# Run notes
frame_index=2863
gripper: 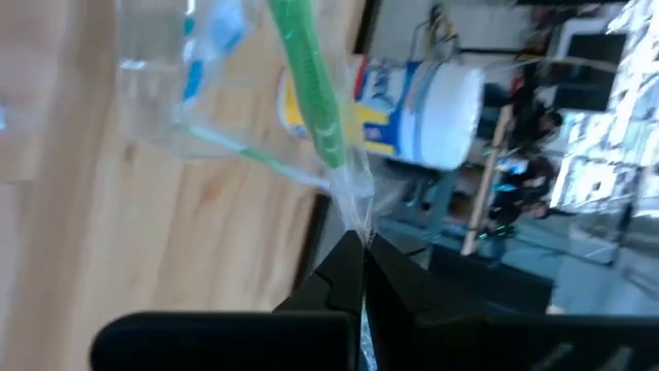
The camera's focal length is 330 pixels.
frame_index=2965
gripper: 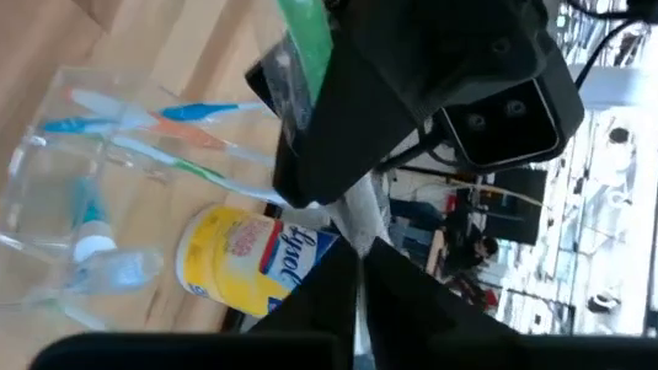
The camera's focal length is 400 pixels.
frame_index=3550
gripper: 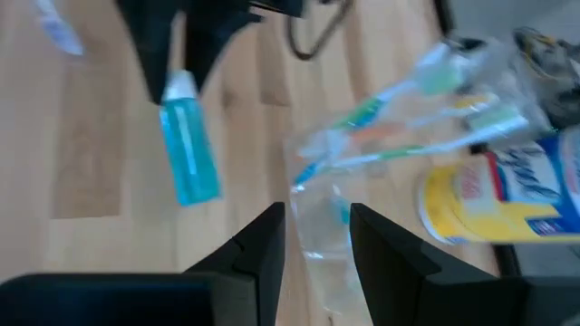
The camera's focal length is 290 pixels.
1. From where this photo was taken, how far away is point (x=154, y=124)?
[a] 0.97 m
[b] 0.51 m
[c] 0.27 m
c
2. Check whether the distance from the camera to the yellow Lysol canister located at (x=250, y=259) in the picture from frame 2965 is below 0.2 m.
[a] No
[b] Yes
a
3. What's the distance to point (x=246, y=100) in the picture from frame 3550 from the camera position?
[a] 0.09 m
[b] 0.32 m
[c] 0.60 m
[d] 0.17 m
b
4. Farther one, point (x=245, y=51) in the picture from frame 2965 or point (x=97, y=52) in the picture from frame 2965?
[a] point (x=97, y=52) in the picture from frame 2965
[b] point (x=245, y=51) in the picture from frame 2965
b
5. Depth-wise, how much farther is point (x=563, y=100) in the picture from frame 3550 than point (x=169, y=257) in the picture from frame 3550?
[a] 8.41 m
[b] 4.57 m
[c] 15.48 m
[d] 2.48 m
d
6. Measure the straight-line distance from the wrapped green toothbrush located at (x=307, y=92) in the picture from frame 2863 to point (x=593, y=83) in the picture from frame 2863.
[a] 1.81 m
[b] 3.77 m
b
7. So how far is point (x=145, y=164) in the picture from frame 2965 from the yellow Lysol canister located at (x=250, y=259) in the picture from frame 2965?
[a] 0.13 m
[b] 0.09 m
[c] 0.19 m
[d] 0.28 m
a
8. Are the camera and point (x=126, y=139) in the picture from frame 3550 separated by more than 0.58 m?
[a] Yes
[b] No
b
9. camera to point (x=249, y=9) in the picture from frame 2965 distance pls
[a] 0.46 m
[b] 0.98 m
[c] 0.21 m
a
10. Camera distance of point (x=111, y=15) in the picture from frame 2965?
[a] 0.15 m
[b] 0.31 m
b
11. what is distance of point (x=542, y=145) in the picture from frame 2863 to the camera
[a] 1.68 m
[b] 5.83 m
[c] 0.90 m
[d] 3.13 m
d
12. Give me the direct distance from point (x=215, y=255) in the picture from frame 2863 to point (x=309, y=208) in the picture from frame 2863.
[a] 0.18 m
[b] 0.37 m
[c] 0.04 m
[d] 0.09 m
a
